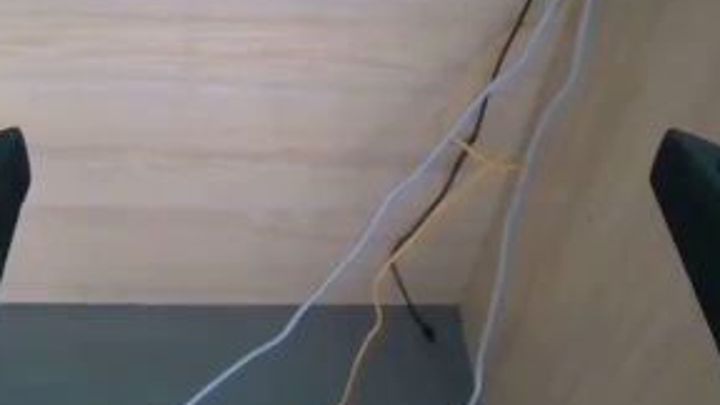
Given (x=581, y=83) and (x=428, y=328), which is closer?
(x=581, y=83)

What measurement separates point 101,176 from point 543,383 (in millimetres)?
576

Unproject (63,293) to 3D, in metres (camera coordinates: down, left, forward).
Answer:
(0.134, 0.431, 1.160)

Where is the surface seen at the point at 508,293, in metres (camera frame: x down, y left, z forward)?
(0.113, -0.179, 1.037)

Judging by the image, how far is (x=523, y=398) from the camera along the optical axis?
1.003m

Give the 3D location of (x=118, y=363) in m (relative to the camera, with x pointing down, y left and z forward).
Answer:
(0.222, 0.333, 1.108)

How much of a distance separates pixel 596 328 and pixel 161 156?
20.76 inches

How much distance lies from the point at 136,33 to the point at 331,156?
28.5cm

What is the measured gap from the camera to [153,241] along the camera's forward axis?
43.14 inches

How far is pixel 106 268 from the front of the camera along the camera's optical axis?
3.695 ft

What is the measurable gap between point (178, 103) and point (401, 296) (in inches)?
18.54

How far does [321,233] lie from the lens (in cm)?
111.6

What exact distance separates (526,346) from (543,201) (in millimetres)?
179

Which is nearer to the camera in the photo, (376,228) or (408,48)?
(408,48)

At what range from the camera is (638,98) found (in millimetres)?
744

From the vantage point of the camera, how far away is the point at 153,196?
3.383ft

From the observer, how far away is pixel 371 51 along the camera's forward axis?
0.905 meters

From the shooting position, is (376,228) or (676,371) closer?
(676,371)

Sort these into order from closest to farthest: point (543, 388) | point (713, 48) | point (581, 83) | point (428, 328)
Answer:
point (713, 48) < point (581, 83) < point (543, 388) < point (428, 328)

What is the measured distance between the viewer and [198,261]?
44.72 inches

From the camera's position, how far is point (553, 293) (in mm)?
920

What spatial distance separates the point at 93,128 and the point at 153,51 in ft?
0.445

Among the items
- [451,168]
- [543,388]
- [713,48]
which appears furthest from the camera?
[451,168]
